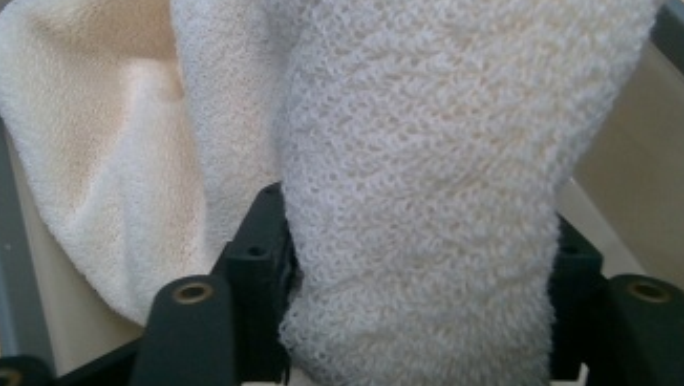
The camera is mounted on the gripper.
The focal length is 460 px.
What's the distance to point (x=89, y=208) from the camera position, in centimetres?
14.2 cm
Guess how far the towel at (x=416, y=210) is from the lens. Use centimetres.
7.2 cm
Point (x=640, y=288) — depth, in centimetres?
7.0 cm
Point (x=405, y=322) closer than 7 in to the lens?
yes
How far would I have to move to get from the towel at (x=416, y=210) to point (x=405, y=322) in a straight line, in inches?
0.7 in
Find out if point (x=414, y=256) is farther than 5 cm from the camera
yes
